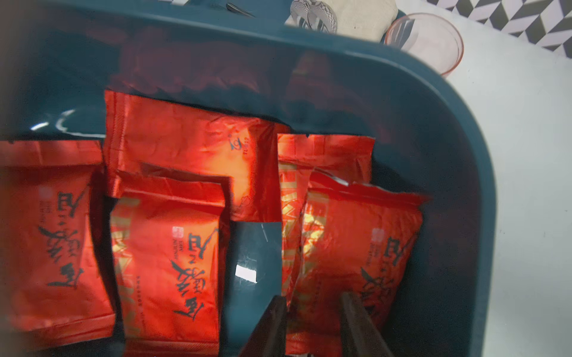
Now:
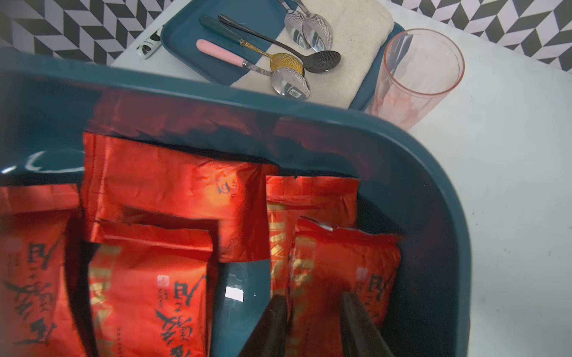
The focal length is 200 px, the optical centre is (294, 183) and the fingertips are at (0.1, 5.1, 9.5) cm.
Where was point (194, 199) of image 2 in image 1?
[207, 155]
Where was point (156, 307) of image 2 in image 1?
[171, 258]
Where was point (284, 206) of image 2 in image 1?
[296, 165]
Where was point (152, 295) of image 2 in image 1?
[167, 246]
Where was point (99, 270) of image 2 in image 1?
[120, 219]
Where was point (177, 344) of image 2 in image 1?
[191, 296]
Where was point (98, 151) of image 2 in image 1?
[118, 109]
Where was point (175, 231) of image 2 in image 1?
[188, 183]
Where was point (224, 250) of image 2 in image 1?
[236, 208]
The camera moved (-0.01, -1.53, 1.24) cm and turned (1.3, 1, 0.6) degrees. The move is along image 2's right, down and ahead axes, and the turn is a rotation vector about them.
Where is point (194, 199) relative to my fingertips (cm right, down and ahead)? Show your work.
Match in image 1: (207, 155)
Lens distortion: small, but non-square pixels can throw off triangulation
Estimated depth ≈ 10.5 cm
Right of the camera = (x − centre x) × depth / focal length = (194 − 294) × 10.5 / 200 = -5.2 cm
Down from the camera = (y − centre y) × depth / focal length = (199 − 183) × 10.5 / 200 = 0.8 cm
Offset = (right, down, depth) − fingertips = (-5.2, 0.8, 10.5) − (0.1, 5.1, 9.5) = (-5.3, -4.3, 1.0) cm
Is that point where the fingertips would close? no
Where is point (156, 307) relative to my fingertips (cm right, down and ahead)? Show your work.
Match in image 1: (171, 258)
Lens distortion: small
Corrected for the turn = (171, 258) rotated by (-1.3, -1, -0.6) degrees = (166, 265)
Shift in y = 265 − 307 = -42 px
Pixels from centre = 265 − 183 = 82 px
Depth = (focal length × move down − pixels from centre × move ahead) / shift = (200 × (-1.53) − 82 × 1.24) / (-42) = (-306 − 101.68) / (-42) = -407.68 / (-42) = 9.7 cm
Right of the camera ≈ -6.8 cm
Down from the camera ≈ 5.6 cm
Offset = (right, down, depth) − fingertips = (-6.8, 5.6, 9.7) − (0.1, 5.1, 9.5) = (-6.9, 0.5, 0.2) cm
Is that point where the fingertips would close? no
